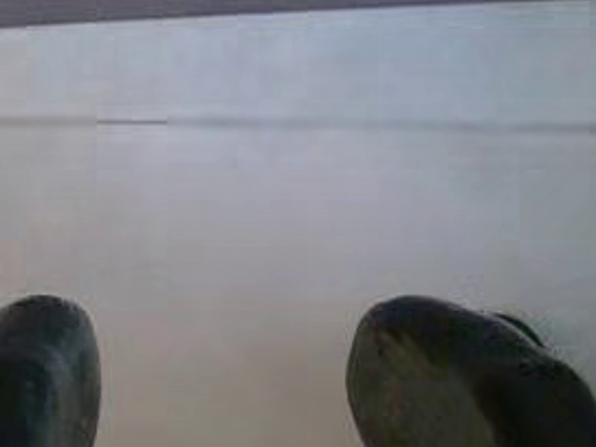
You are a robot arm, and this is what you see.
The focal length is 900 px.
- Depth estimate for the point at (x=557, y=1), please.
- around 64.3 centimeters
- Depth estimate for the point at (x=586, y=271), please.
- around 64.3 centimeters
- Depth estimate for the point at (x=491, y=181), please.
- around 64.3 centimeters
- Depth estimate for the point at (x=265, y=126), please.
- around 64.6 centimeters
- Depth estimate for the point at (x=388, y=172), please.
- around 64.4 centimeters
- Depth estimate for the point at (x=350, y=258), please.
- around 64.3 centimeters
